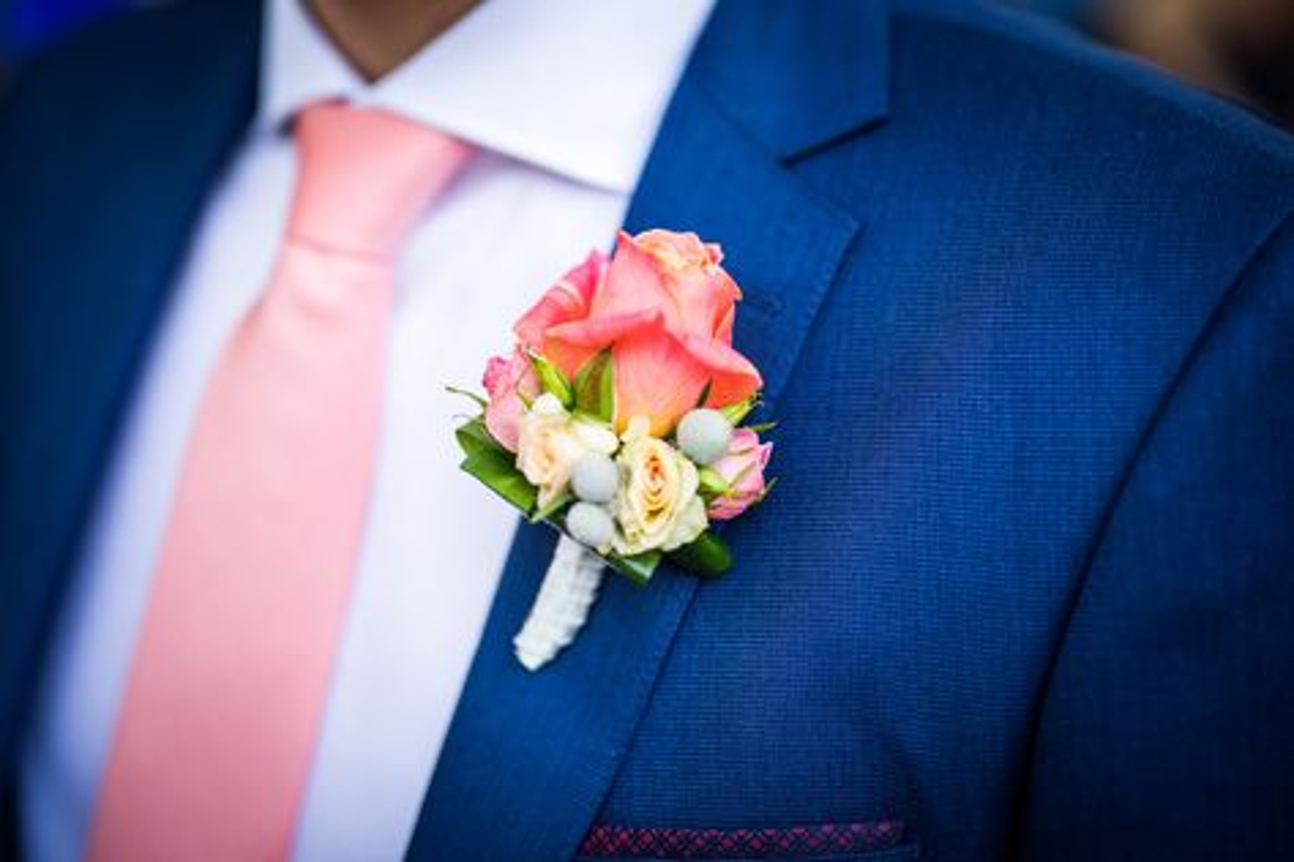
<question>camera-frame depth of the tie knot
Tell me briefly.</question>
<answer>I'd estimate 48.0 cm.</answer>
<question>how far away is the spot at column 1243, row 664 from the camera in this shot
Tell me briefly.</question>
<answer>Close to 39.9 cm.</answer>
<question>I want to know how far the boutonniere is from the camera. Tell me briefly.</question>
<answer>I'd say 37.6 cm.</answer>
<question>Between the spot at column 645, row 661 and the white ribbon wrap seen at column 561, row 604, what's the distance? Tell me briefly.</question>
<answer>2.5 cm or so.</answer>
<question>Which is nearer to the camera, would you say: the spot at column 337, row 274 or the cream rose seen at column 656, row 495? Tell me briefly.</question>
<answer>That's the cream rose seen at column 656, row 495.</answer>
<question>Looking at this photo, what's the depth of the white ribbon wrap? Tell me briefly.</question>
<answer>40.9 cm, roughly.</answer>
